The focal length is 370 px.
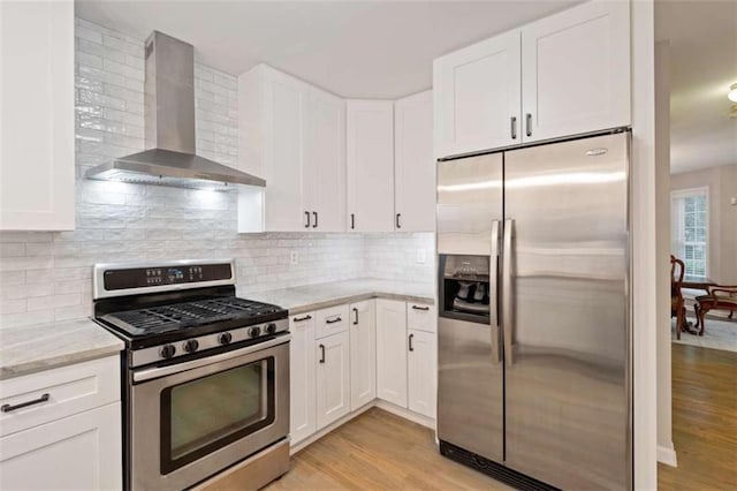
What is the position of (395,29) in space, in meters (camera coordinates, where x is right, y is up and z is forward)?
(0.15, 1.24, 2.12)

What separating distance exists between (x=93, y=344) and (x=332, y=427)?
5.48 ft

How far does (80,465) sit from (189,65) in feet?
6.93

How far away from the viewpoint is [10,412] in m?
1.31

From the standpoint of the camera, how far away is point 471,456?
223 cm

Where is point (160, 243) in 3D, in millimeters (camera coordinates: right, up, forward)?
(-1283, 11, 2285)

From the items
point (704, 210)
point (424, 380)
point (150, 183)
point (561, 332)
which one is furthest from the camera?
point (704, 210)

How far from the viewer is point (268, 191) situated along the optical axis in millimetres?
2555

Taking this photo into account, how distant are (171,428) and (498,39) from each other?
2.62 metres

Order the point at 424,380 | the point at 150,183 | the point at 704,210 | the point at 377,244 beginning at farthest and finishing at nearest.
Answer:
1. the point at 704,210
2. the point at 377,244
3. the point at 424,380
4. the point at 150,183

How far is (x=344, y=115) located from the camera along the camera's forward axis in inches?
123

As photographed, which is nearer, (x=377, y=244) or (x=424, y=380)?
(x=424, y=380)

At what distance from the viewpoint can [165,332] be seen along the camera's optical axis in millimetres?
1639

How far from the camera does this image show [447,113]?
2326 millimetres

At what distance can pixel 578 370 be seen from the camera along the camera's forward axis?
1829mm

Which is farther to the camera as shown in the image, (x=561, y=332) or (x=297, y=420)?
(x=297, y=420)

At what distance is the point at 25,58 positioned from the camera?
1571 millimetres

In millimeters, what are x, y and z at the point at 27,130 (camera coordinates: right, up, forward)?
(-1453, 487, 1575)

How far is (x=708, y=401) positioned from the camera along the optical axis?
3094 mm

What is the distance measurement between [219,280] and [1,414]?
1271 millimetres

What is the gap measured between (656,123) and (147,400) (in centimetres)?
318

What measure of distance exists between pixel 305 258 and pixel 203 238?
929mm

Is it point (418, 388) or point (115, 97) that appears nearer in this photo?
point (115, 97)
